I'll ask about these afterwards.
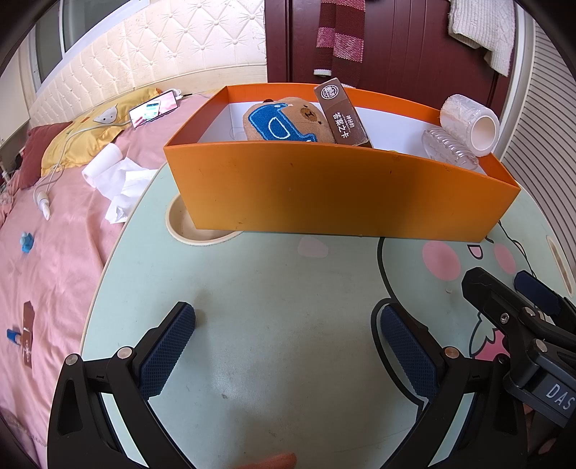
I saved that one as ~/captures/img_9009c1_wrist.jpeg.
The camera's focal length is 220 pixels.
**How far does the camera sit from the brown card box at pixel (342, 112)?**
roughly 11.8 centimetres

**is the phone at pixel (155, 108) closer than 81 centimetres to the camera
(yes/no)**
yes

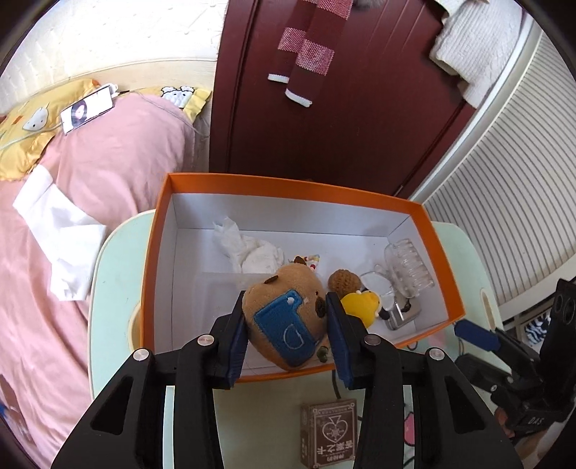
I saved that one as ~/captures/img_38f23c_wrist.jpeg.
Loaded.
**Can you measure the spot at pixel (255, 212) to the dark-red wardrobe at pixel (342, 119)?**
roughly 55.7 centimetres

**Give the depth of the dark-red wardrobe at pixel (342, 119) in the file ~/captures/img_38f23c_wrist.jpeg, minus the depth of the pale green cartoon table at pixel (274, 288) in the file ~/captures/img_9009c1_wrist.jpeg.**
45.6 centimetres

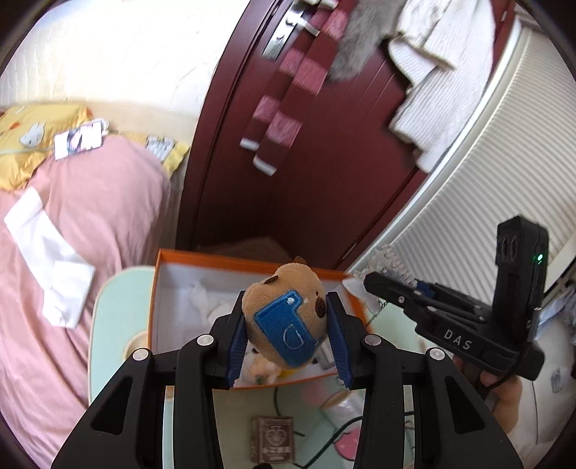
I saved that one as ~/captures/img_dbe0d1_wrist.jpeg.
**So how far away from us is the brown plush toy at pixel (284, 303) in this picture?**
roughly 9.5 centimetres

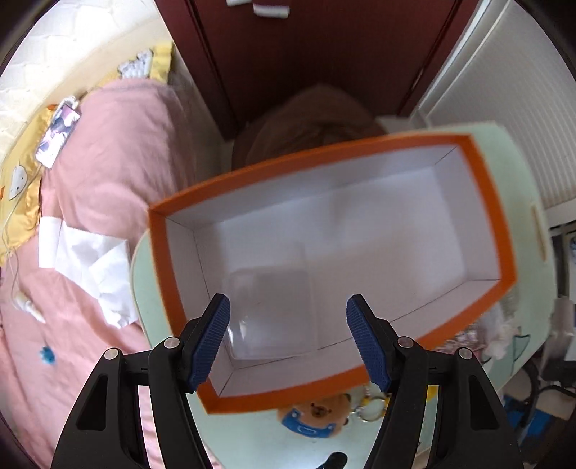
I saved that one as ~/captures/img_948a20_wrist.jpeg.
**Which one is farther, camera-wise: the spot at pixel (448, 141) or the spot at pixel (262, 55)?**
the spot at pixel (262, 55)

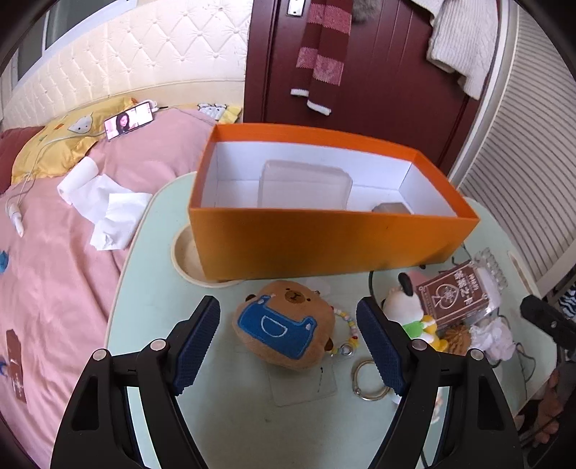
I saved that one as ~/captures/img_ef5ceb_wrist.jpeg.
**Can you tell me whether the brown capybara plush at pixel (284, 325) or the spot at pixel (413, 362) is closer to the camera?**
the spot at pixel (413, 362)

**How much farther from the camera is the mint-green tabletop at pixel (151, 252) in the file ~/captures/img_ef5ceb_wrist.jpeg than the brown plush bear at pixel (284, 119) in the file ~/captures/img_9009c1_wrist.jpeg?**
5.2 centimetres

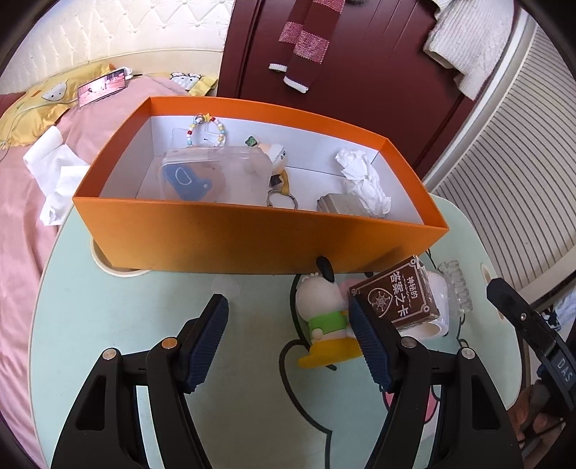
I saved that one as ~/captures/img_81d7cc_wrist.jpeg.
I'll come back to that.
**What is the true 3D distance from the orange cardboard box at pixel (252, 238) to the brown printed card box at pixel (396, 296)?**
roughly 9.7 centimetres

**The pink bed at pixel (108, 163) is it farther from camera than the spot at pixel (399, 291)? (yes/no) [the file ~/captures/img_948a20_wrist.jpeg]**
yes

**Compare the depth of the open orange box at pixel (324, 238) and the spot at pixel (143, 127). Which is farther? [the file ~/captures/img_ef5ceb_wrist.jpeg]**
the spot at pixel (143, 127)

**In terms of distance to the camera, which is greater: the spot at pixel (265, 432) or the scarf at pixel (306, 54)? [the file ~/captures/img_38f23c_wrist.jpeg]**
the scarf at pixel (306, 54)

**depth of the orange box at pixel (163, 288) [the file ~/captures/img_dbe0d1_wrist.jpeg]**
roughly 22.5 centimetres

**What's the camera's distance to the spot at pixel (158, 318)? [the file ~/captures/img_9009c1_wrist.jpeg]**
roughly 10.7 centimetres

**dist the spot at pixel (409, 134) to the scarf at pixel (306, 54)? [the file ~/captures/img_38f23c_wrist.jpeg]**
roughly 45.3 centimetres

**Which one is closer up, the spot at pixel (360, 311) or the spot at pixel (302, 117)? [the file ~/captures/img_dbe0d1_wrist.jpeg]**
the spot at pixel (360, 311)

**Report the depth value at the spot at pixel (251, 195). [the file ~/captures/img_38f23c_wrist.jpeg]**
roughly 16.5 centimetres

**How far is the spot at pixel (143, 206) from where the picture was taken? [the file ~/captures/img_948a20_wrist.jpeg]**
roughly 26.7 centimetres

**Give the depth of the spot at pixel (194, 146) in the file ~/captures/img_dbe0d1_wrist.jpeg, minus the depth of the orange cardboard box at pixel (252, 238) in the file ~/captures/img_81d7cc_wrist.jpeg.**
46.4 centimetres

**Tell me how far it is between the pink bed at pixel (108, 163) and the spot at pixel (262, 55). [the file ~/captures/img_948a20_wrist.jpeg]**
roughly 46.0 centimetres

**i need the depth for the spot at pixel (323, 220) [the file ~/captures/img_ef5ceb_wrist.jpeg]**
roughly 11.8 centimetres

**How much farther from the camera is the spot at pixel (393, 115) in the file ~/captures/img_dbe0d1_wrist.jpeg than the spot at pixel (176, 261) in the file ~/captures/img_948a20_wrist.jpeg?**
42.9 centimetres

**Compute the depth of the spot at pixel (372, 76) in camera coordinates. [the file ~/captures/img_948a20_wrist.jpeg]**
roughly 54.6 centimetres

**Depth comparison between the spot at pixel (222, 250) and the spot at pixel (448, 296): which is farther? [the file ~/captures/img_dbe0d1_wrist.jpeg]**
the spot at pixel (222, 250)

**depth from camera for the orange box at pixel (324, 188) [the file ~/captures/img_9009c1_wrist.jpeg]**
roughly 10.9 centimetres

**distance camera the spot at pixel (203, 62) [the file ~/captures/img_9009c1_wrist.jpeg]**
roughly 49.6 centimetres

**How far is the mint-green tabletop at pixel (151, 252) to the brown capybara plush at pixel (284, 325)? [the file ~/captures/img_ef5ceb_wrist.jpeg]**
roughly 12.8 centimetres

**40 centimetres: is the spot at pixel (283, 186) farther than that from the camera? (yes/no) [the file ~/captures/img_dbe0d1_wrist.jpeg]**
yes

